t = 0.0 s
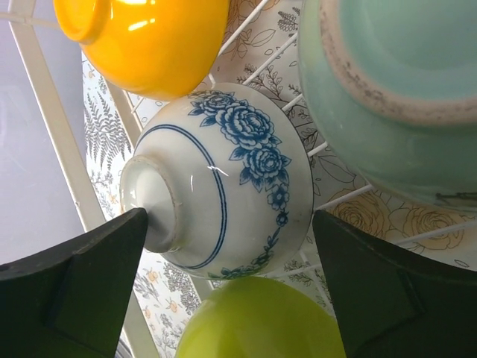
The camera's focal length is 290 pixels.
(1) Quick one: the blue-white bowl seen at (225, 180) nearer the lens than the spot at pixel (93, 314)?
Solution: Nope.
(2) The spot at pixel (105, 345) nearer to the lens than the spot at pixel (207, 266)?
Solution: Yep.
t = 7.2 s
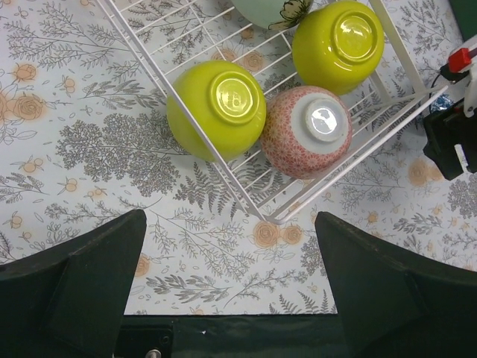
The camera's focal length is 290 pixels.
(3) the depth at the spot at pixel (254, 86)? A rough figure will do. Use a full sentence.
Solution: From the lens, the spot at pixel (254, 86) is about 11 inches away.
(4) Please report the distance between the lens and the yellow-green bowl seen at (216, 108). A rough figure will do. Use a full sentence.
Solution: Seen from the camera, the yellow-green bowl seen at (216, 108) lies at a depth of 11 inches.
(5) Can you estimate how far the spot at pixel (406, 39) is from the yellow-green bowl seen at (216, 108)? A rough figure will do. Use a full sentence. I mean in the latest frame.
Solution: The estimated distance from the spot at pixel (406, 39) to the yellow-green bowl seen at (216, 108) is 16 inches.
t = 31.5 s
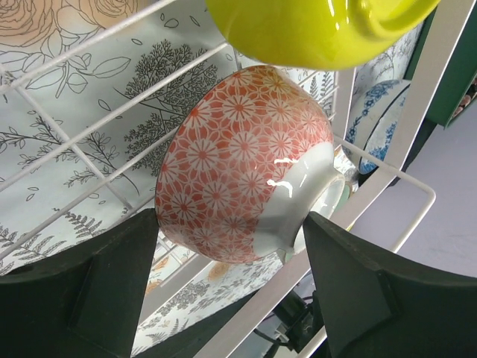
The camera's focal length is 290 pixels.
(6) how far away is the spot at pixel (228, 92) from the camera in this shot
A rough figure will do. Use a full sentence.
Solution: Along the camera's viewing axis, the spot at pixel (228, 92) is 5 inches out.
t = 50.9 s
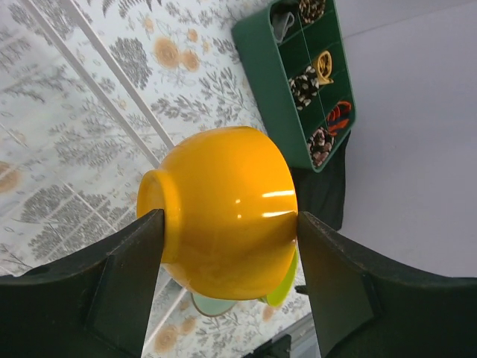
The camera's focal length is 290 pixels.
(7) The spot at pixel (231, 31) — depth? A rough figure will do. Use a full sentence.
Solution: From the lens, the spot at pixel (231, 31) is about 19 inches away.
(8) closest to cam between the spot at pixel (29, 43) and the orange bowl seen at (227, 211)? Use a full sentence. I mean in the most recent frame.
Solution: Depth-wise, of the spot at pixel (29, 43) and the orange bowl seen at (227, 211), the nearer is the orange bowl seen at (227, 211).
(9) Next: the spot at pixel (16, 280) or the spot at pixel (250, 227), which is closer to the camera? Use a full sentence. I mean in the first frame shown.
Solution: Between the spot at pixel (16, 280) and the spot at pixel (250, 227), the lens is nearest to the spot at pixel (16, 280).
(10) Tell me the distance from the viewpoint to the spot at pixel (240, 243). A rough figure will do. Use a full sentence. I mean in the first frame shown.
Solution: In camera coordinates, the spot at pixel (240, 243) has a depth of 5 inches.
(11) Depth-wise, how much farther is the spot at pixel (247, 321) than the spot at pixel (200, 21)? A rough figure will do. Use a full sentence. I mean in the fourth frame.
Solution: Measured from the camera, the spot at pixel (247, 321) sits behind the spot at pixel (200, 21) by 5 inches.
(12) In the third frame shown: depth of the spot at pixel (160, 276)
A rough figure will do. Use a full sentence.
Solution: From the lens, the spot at pixel (160, 276) is about 11 inches away.
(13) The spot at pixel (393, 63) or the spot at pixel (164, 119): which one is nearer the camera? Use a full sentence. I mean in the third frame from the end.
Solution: For the spot at pixel (393, 63) versus the spot at pixel (164, 119), closer to the camera is the spot at pixel (164, 119).
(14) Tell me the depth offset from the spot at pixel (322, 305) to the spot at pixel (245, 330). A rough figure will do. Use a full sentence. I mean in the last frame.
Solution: With the spot at pixel (322, 305) set to zero depth, the spot at pixel (245, 330) sits at 18 inches.
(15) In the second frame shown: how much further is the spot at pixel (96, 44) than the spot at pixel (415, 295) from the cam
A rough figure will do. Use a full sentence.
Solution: Behind the spot at pixel (415, 295), at a greater camera distance, sits the spot at pixel (96, 44), by 11 inches.
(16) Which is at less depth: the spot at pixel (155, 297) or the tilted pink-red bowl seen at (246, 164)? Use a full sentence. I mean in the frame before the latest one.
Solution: In the comparison between the spot at pixel (155, 297) and the tilted pink-red bowl seen at (246, 164), the closer to the camera is the tilted pink-red bowl seen at (246, 164).
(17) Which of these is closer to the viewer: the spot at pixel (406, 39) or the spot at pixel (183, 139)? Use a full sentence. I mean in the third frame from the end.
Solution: Checking the spot at pixel (406, 39) against the spot at pixel (183, 139), the one with less depth is the spot at pixel (183, 139).
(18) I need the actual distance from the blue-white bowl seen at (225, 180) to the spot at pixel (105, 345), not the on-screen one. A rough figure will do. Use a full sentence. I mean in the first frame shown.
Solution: In the real scene, the blue-white bowl seen at (225, 180) and the spot at pixel (105, 345) are separated by 3 inches, point to point.
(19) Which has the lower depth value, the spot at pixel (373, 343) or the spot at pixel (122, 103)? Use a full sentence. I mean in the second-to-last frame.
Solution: The spot at pixel (373, 343) and the spot at pixel (122, 103) differ in depth, and the closer of them is the spot at pixel (373, 343).
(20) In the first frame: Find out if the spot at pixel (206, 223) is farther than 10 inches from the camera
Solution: Nope.
